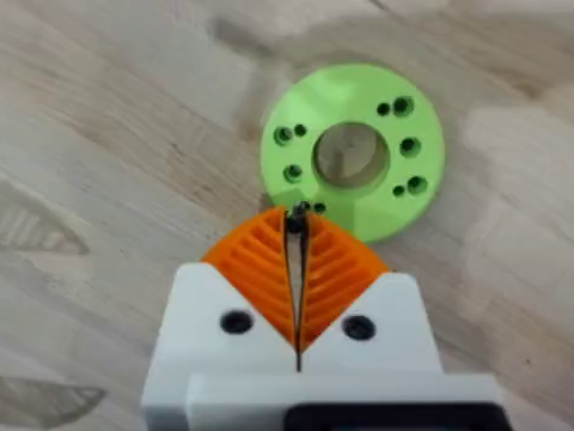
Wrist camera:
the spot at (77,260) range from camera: 0.269 m
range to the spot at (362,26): 0.212 m
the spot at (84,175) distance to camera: 0.251 m
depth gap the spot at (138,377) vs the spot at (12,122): 0.045 m
